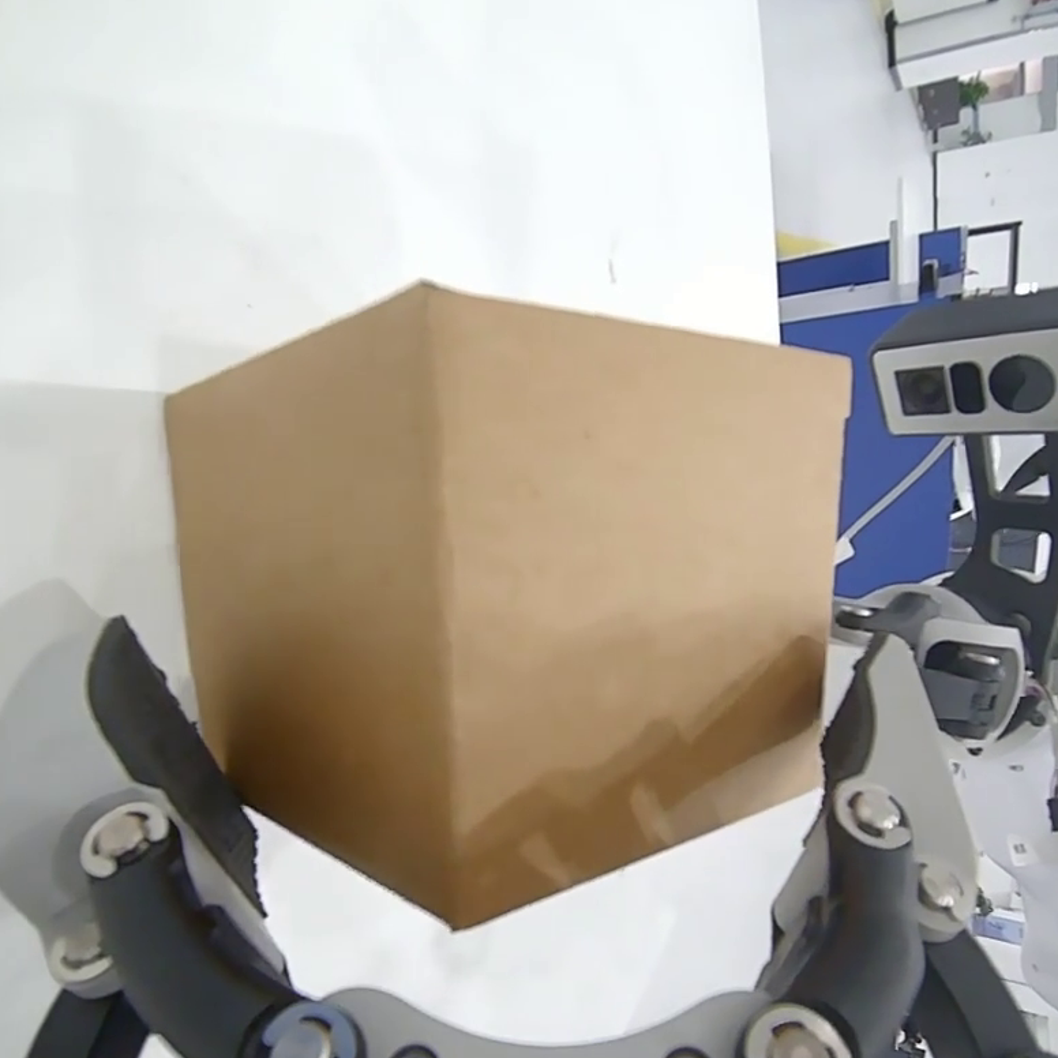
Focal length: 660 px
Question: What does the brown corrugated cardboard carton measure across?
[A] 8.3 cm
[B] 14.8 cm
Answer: [A] 8.3 cm

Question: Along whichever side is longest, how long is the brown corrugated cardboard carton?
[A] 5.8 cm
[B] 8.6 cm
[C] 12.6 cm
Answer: [C] 12.6 cm

